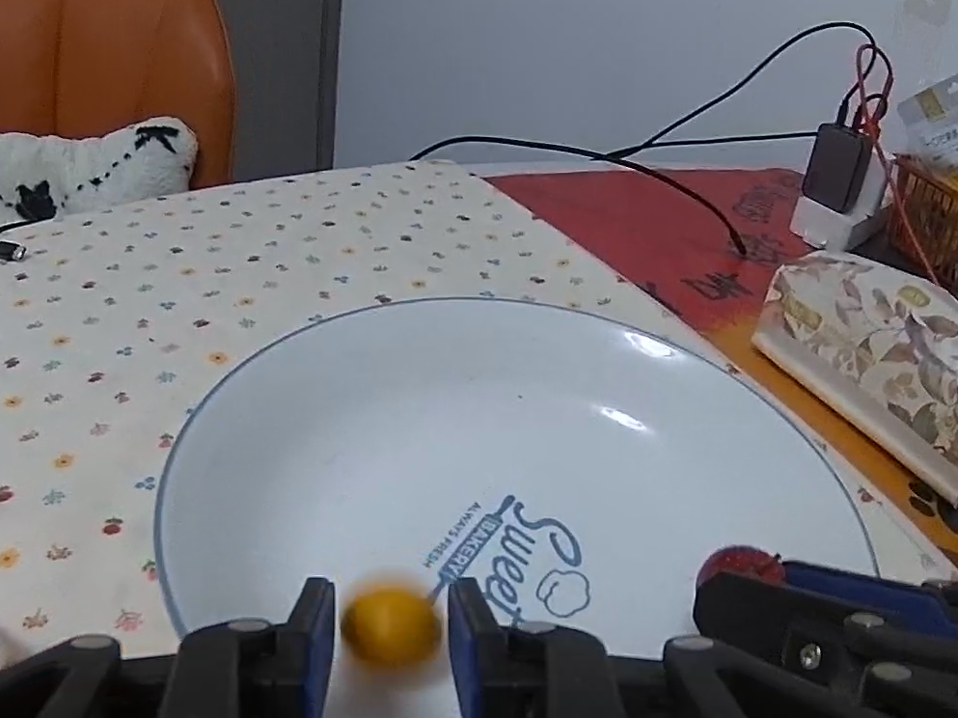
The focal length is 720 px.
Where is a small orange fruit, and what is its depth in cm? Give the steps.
Location: (389, 626)
Edges: (390, 584), (390, 668)
Span in pixels = 668 - 584 = 84 px
Actual span ≈ 1.7 cm
Distance from the camera = focal length * actual span / span in pixels = 720 * 1.7 / 84 = 14.6 cm
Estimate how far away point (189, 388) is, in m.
0.272
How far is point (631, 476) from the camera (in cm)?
23.8
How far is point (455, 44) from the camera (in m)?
1.193
